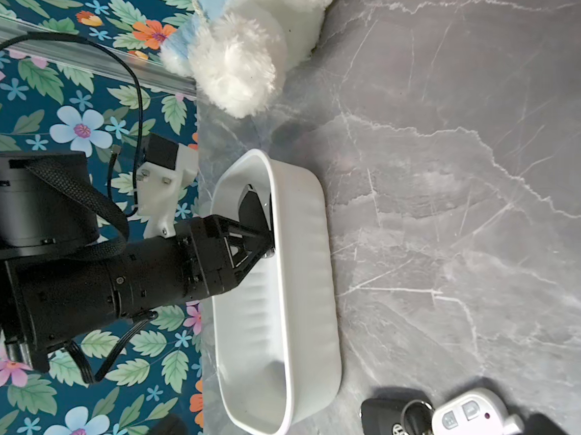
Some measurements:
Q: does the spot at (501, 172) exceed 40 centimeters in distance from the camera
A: no
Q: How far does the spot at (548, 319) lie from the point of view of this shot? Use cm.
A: 16.3
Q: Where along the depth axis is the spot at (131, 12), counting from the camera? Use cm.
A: 60.8
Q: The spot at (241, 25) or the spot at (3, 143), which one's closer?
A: spot at (241, 25)
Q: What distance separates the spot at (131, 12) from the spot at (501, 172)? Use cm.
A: 62.4
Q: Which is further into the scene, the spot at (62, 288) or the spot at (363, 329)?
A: spot at (363, 329)
